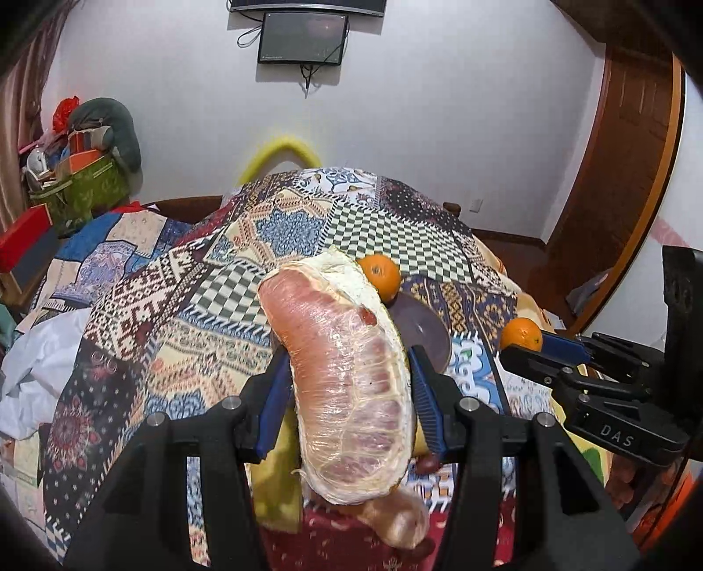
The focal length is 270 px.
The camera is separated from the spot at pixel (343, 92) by 110.3 cm.
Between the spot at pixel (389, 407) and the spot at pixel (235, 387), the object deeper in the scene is the spot at pixel (235, 387).
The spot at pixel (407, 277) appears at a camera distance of 41.1 cm.
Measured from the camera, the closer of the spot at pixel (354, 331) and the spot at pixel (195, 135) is the spot at pixel (354, 331).
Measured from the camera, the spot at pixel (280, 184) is 58.9 cm away.
